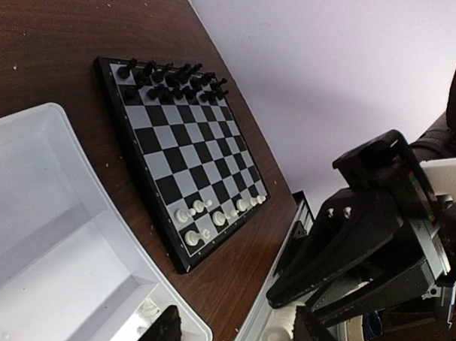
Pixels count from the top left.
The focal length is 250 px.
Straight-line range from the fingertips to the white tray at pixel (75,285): 160 millimeters.
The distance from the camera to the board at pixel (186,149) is 336 millimeters.
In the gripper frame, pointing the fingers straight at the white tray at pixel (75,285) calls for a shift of 136 millimeters to the left and 60 millimeters down.
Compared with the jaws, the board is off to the left.
